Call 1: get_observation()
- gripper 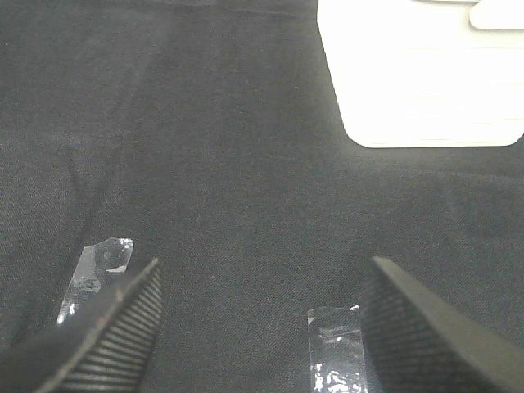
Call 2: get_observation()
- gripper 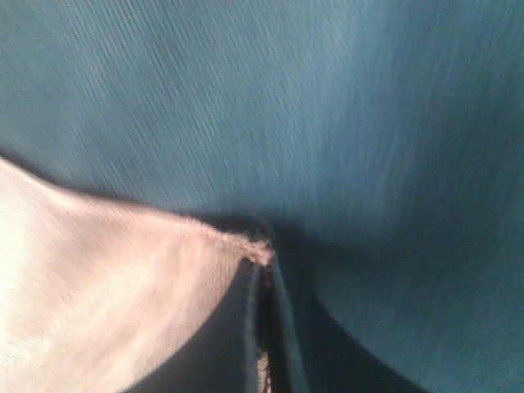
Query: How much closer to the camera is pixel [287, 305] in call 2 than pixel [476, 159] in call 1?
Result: 16.3 inches
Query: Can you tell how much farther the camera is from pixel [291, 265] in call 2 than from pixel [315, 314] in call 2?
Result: 1.0 inches
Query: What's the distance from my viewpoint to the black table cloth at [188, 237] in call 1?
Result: 15.8 inches
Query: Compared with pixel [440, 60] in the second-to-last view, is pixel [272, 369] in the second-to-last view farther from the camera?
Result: No
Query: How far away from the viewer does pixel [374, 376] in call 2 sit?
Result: 2.5 inches
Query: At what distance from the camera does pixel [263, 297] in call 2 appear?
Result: 4.0 inches
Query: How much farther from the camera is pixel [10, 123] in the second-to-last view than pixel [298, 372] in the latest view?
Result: 16.3 inches
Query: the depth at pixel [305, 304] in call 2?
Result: 3.5 inches
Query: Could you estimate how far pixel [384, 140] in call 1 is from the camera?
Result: 19.1 inches
